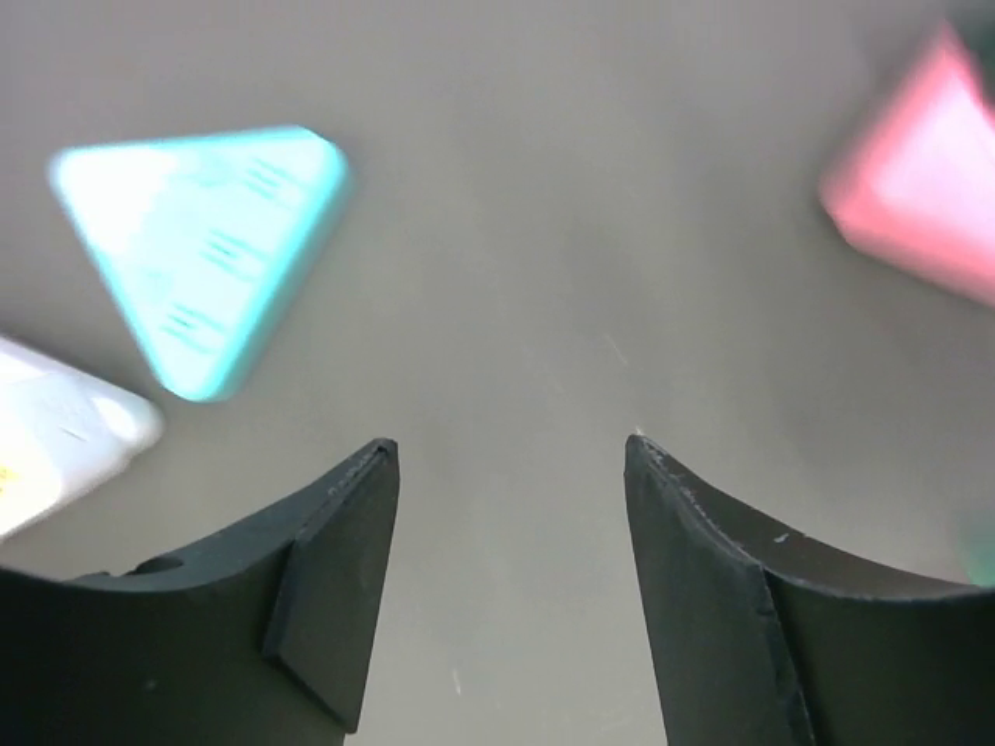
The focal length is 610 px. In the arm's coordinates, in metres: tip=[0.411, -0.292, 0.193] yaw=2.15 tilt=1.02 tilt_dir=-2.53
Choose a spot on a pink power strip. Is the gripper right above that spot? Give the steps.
Pink power strip: pixel (910, 195)
Where the gripper would land: (533, 458)
Error right in the image: about 0.171 m
Error up in the image: about 0.113 m
Image right, in the arm's axes = (cos(yaw), sin(yaw)) = (cos(2.15), sin(2.15)) = (-0.547, 0.837)
Image up, in the arm's axes = (-sin(yaw), cos(yaw)) = (-0.837, -0.547)
Move = error right * image right + error up * image up = 0.171 * (-0.547, 0.837) + 0.113 * (-0.837, -0.547) = (-0.188, 0.081) m
New position = tip + move = (0.411, -0.292) + (-0.188, 0.081) = (0.223, -0.211) m
Distance to move = sqrt((-0.188)^2 + 0.081^2) = 0.205 m
Lined up (within 0.02 m)? 0.205 >= 0.02, so no
